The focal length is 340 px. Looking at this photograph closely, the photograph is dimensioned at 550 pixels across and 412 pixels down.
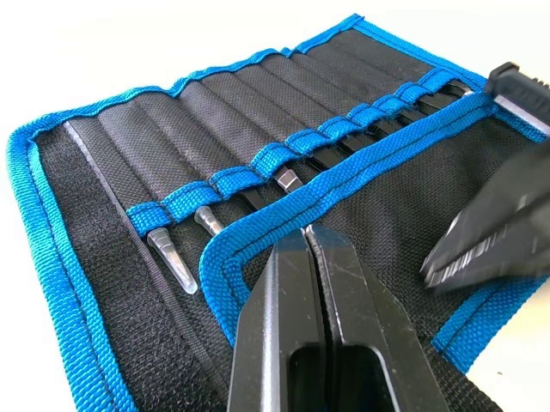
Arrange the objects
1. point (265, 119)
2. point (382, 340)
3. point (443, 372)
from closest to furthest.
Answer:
point (382, 340)
point (443, 372)
point (265, 119)

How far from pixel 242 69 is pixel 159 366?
148 mm

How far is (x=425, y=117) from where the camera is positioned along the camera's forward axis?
0.143 m

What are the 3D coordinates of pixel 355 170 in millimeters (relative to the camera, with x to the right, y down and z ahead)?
(29, -13, 124)

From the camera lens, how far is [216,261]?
0.096m

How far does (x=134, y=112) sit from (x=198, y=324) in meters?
0.102

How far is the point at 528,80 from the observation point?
14.1 centimetres

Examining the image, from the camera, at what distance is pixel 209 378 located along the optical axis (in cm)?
7.8

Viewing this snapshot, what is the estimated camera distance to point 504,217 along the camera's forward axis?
0.301 ft

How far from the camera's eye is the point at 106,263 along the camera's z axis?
9.7 cm

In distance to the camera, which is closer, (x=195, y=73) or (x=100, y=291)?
(x=100, y=291)

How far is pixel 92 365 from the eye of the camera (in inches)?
3.06

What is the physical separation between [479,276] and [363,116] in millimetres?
83

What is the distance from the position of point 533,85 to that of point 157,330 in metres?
0.169

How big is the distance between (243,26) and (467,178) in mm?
164

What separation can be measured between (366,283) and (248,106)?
11.1 centimetres

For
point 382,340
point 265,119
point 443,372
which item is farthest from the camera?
point 265,119

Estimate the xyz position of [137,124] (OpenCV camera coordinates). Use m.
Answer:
(-0.058, -0.033, 0.141)

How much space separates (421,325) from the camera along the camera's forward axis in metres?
0.091

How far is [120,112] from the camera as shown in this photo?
146 mm

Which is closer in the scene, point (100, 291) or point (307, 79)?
point (100, 291)

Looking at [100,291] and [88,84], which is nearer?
[100,291]

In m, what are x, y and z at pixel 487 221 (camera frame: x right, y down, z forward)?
(0.059, 0.005, 0.093)
